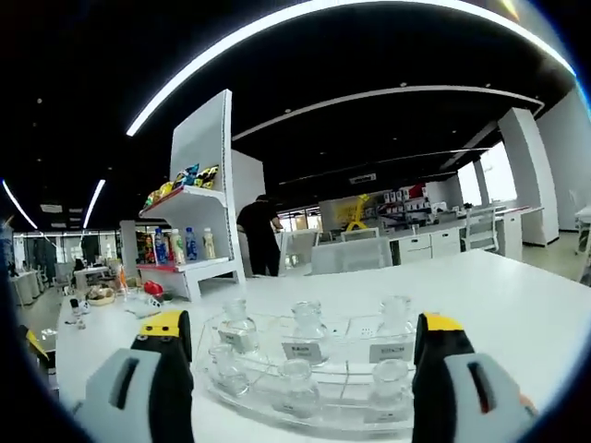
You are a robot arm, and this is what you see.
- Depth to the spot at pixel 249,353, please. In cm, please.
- 23.1 cm
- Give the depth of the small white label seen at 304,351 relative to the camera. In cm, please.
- 20.0 cm
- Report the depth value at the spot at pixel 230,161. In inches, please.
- 44.4 in
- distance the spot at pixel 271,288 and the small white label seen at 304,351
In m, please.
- 0.737 m
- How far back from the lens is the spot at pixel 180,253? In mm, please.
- 821 mm
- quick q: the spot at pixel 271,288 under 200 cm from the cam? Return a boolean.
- true
